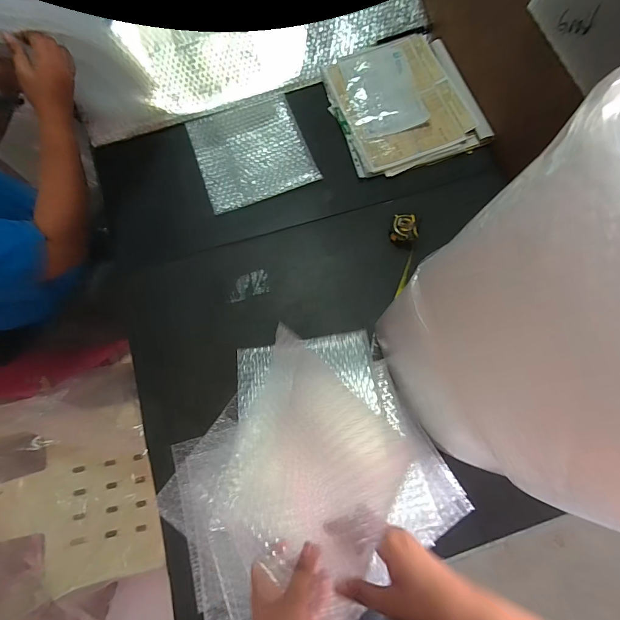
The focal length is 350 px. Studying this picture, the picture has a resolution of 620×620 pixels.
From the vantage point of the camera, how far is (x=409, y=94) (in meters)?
0.761

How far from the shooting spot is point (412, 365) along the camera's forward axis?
19.58 inches

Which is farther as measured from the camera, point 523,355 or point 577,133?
point 523,355

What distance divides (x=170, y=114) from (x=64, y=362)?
66.5cm

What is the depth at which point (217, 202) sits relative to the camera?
2.356ft

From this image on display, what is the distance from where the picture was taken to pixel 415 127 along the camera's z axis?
0.746 meters

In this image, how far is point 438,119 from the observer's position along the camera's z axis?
74.4cm

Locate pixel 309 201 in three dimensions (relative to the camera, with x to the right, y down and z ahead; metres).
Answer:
(-0.001, -0.222, 0.721)

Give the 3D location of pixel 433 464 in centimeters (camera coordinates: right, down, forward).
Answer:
(19.4, 24.3, 55.6)

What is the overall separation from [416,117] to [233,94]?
0.412 meters

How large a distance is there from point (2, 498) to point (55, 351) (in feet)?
1.084

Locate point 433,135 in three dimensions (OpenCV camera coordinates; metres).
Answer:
(0.257, -0.363, 0.734)

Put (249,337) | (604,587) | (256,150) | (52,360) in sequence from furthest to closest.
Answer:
(604,587), (52,360), (256,150), (249,337)

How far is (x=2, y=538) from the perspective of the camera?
0.760m

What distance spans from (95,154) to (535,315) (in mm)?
893

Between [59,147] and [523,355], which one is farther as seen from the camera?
[59,147]

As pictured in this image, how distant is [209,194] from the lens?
72.8cm

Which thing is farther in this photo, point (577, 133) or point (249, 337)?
point (249, 337)

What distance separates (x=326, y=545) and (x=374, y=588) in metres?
0.069

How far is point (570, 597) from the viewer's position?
123.3 cm

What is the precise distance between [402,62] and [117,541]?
4.156 feet

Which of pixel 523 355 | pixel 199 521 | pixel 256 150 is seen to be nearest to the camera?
pixel 523 355

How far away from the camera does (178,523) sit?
555 millimetres
